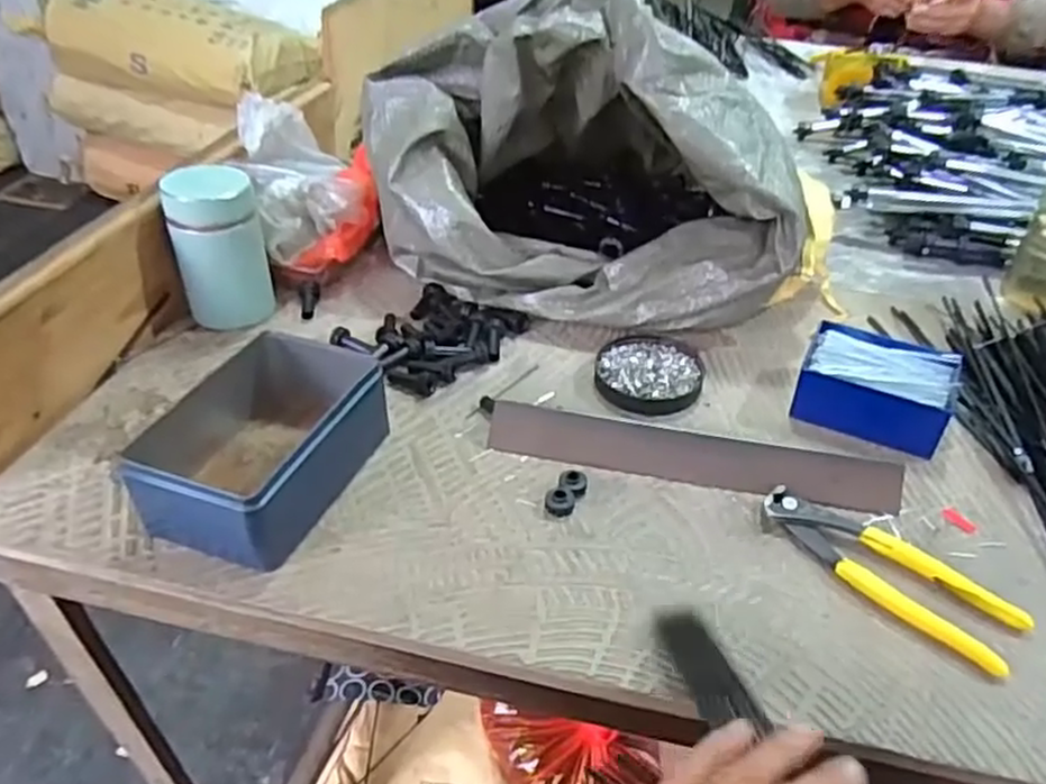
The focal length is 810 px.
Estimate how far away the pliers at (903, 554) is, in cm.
49.6
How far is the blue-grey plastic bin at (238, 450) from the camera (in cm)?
51.8
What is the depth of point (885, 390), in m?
0.592
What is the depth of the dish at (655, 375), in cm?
64.1
